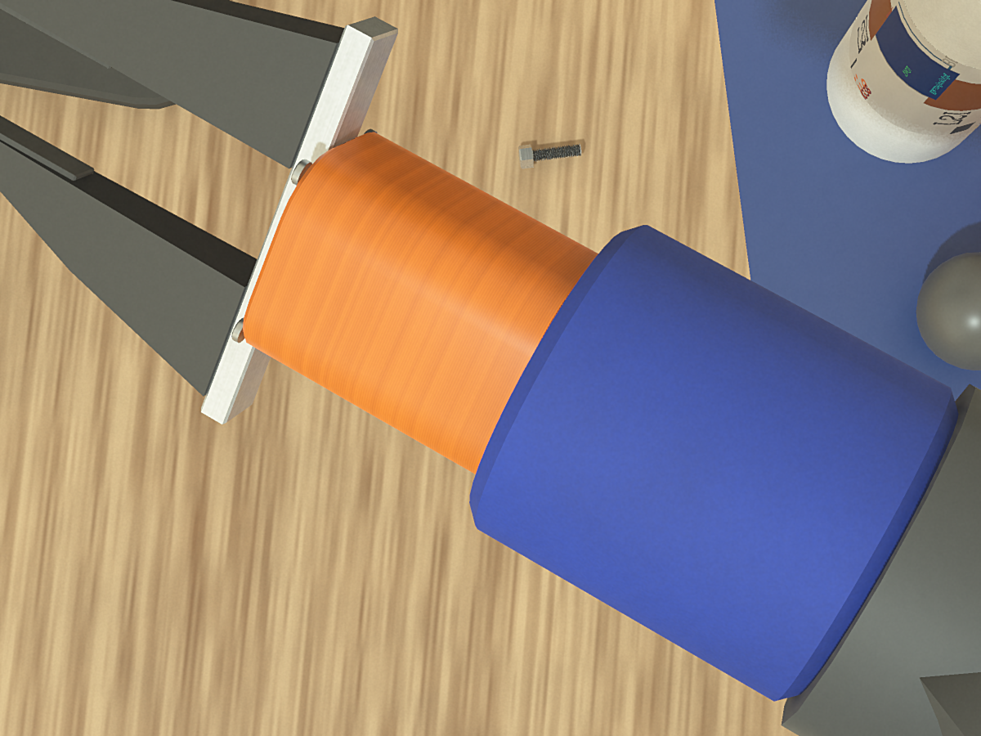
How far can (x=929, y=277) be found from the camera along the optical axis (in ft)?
2.025

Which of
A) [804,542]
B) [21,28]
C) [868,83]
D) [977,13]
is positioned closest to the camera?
[804,542]

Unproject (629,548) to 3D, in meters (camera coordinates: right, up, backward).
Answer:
(0.023, -0.030, -0.288)

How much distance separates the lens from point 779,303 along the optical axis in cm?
30.0

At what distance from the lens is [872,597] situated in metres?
0.273

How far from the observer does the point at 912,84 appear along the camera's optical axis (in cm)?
56.8

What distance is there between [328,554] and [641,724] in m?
0.130

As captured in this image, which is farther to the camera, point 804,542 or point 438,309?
point 438,309

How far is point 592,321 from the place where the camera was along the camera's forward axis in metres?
0.286

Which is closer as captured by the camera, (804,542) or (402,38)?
(804,542)

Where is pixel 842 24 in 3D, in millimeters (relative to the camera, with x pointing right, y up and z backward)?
(135, 132, -654)

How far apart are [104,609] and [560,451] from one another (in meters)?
0.378

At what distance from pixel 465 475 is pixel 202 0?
0.333 metres

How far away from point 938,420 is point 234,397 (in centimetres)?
13.5

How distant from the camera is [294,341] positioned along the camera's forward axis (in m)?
0.312

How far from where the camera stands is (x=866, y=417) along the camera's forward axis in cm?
28.3

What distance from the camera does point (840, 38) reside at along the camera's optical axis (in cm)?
65.3

